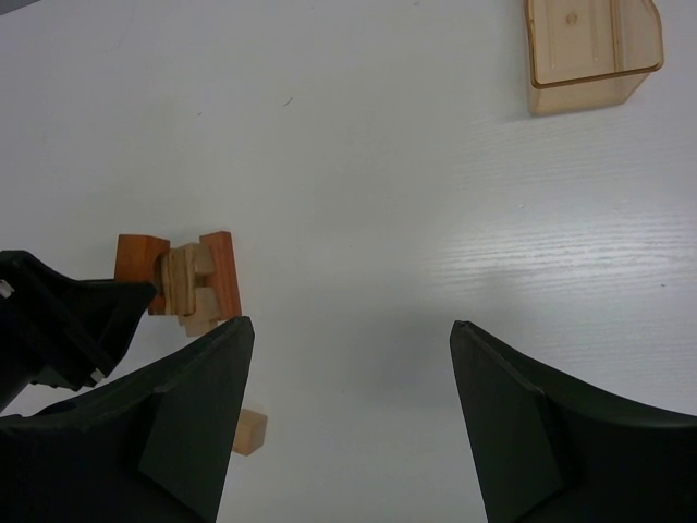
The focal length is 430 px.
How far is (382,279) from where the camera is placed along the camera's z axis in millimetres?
393

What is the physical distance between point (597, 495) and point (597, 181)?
33.6 centimetres

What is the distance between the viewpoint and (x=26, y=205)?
53.6 cm

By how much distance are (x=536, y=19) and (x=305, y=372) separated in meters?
0.372

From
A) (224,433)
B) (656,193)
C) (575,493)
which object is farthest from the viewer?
(656,193)

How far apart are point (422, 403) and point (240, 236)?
9.50 inches

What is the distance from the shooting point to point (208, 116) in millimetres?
455

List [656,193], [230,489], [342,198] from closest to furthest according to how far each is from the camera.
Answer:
[656,193] < [342,198] < [230,489]

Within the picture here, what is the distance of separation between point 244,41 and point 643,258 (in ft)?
1.393

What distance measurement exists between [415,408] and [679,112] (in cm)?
31.7

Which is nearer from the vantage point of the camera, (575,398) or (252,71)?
(575,398)

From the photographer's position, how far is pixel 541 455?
77 mm

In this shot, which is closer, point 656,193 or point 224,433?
point 224,433

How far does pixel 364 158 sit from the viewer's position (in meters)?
0.401

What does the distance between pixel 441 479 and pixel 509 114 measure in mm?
320

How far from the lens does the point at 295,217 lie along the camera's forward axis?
0.421m

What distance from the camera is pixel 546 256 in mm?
351

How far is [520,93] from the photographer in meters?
0.360

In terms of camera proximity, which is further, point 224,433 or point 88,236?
point 88,236

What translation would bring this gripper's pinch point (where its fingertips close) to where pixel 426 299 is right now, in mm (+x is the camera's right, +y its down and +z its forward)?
(65, 7, 231)

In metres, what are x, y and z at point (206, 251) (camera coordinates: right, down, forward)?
(-0.149, -0.016, 0.426)

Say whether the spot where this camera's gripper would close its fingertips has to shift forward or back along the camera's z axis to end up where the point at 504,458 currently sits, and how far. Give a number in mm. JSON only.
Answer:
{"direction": "back", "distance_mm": 53}

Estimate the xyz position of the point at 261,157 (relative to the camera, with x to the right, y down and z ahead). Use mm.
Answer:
(-96, -111, 434)

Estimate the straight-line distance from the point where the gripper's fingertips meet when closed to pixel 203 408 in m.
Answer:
0.059

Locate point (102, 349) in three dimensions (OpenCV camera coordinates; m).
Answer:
(-0.175, 0.057, 0.293)

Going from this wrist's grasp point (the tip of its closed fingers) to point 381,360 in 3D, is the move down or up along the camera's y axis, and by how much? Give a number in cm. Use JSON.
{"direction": "down", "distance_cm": 6.4}

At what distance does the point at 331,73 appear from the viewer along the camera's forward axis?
41.3 centimetres
